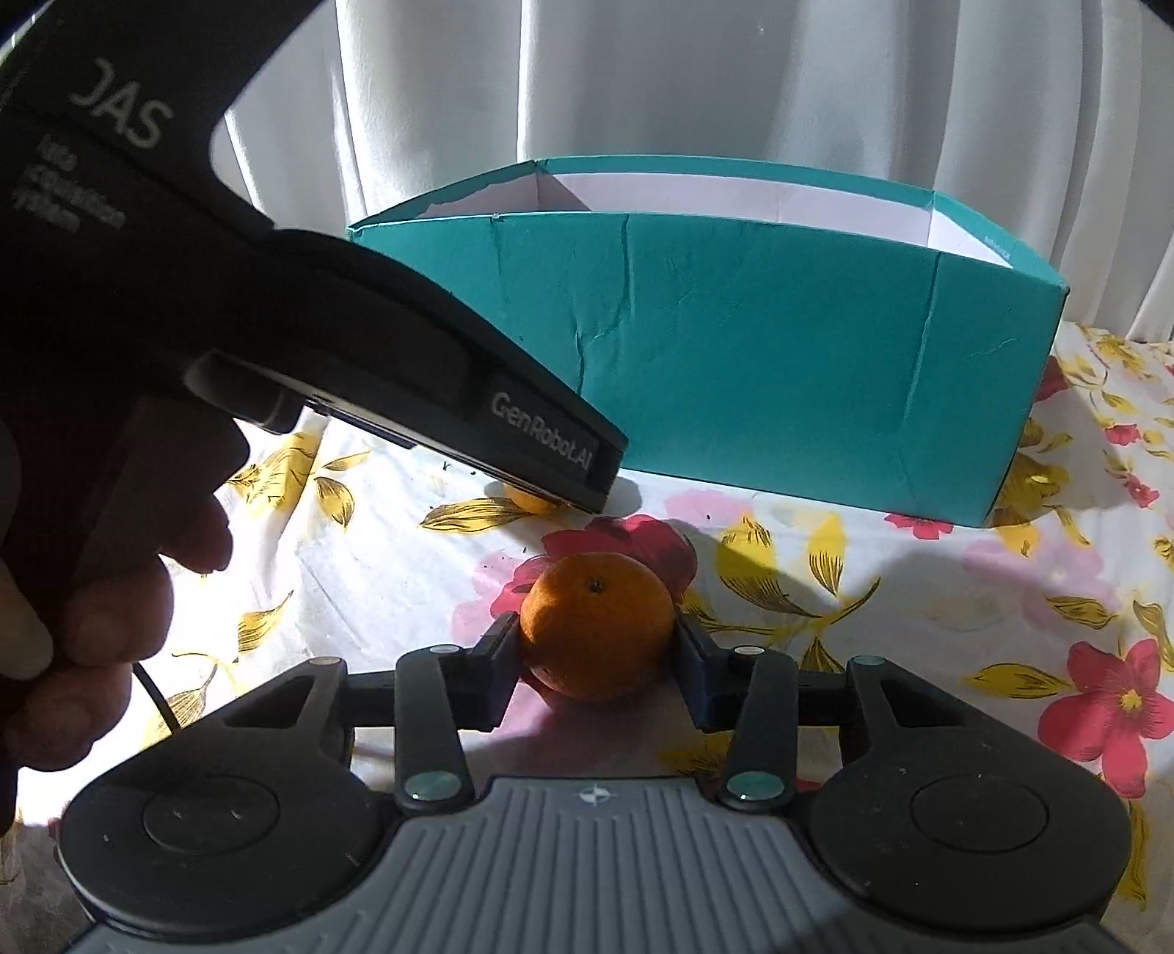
<question>If the robot picked up the orange fruit at x=596, y=617, which way would it have to carry it in the image to reach the teal box at x=784, y=329, down or up?
(A) down (B) up</question>
<answer>(B) up</answer>
<question>Horizontally in the photo, is the path from the orange fruit at x=596, y=617 to the floral cloth at x=373, y=551 to the right or to the left?
(A) right (B) left</question>
<answer>(B) left</answer>
<question>In the photo, is the teal box at x=784, y=329 further right or further left than the orange fruit at x=596, y=617?
(A) left (B) right</question>
<answer>(B) right</answer>
<question>To bring the floral cloth at x=373, y=551 over to the teal box at x=784, y=329, does the robot need to move it down or up in the image?
(A) down (B) up</question>
<answer>(B) up</answer>
<question>Check this for me: is the orange fruit at x=596, y=617 narrower than 3 inches?
(A) No (B) Yes</question>
<answer>(B) Yes</answer>
<question>When the floral cloth at x=373, y=551 is the comparison point, does the orange fruit at x=596, y=617 sit farther from the camera or closer to it?
(A) farther (B) closer</question>
<answer>(B) closer</answer>
